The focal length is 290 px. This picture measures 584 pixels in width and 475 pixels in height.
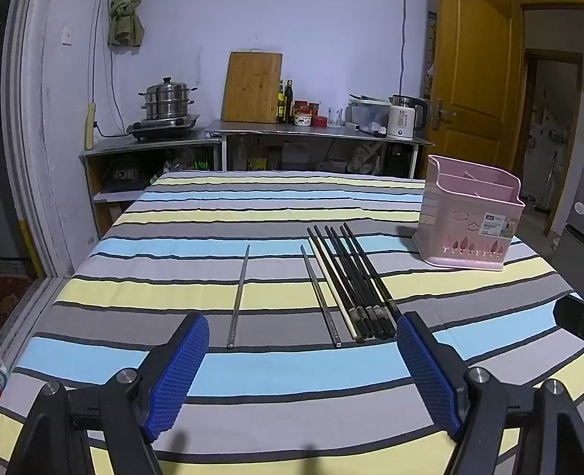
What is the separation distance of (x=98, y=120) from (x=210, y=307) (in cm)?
152.3

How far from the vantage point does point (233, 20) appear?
4.459 feet

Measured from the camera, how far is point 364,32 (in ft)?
4.870

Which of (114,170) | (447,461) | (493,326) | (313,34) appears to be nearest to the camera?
(447,461)

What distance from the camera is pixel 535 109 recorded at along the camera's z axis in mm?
2417

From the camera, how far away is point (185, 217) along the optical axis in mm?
471

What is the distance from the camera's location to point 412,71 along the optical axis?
1635mm

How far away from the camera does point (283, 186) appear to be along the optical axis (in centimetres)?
63.4

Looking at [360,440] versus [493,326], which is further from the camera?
[493,326]

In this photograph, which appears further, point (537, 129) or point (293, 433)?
point (537, 129)

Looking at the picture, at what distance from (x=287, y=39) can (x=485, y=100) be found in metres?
1.310

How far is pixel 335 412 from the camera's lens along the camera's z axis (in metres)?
0.191

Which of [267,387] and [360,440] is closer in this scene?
[360,440]

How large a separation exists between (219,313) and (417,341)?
22.8 cm

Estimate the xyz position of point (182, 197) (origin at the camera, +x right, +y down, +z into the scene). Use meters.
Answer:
(-0.218, -0.079, 0.551)

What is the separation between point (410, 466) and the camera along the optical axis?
0.474ft

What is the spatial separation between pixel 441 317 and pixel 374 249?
0.498 feet

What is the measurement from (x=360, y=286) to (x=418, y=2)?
6.940ft

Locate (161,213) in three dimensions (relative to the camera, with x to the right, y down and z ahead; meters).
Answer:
(-0.229, -0.041, 0.477)

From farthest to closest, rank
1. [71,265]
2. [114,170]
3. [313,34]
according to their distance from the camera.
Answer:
[313,34] → [114,170] → [71,265]

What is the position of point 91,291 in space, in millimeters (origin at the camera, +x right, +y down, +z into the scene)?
(-238, 64, 283)

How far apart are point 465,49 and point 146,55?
192.4 cm

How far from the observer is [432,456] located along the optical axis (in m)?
0.149
